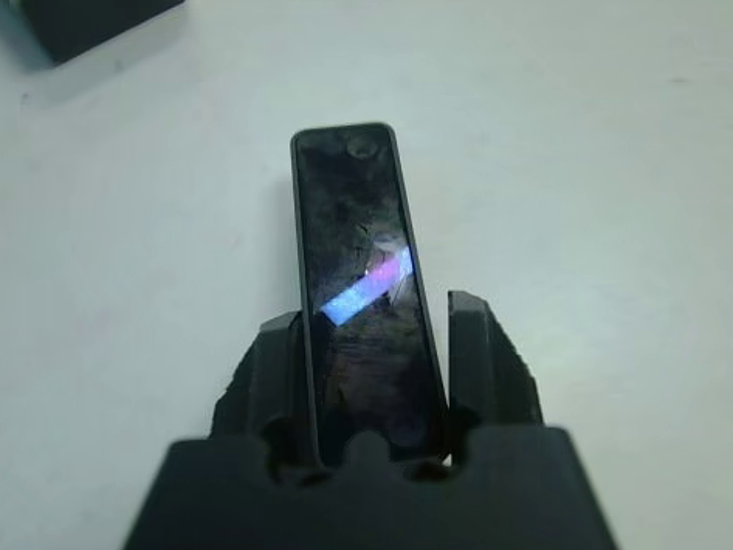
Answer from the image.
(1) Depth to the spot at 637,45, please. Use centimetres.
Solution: 18.1 cm
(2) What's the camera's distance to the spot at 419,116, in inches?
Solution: 6.2 in
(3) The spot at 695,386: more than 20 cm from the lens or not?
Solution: no
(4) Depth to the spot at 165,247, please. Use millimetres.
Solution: 132 mm
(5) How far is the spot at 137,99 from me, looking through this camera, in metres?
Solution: 0.152 m
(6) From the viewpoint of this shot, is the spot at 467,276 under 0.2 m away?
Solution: yes
